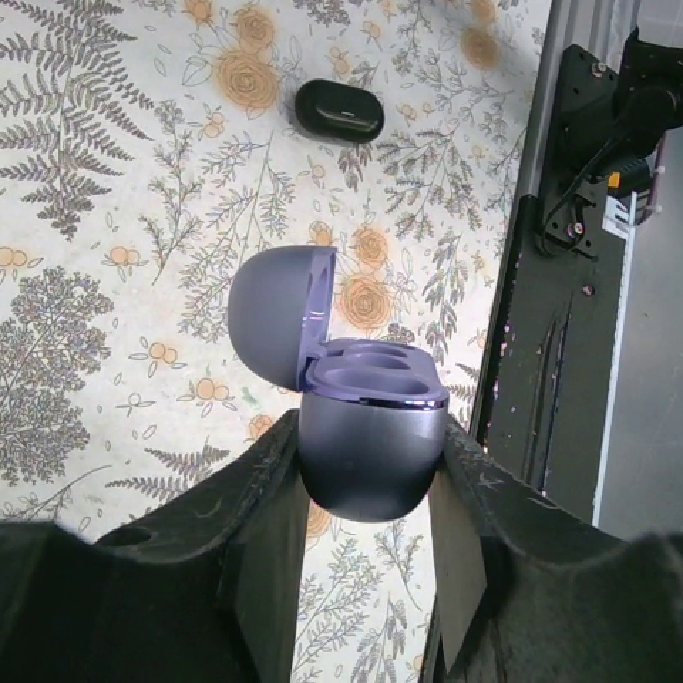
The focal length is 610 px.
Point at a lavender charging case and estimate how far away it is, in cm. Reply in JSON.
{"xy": [376, 397], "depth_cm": 10.5}
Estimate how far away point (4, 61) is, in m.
0.348
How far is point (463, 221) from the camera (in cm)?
49.0
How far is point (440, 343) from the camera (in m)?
0.463
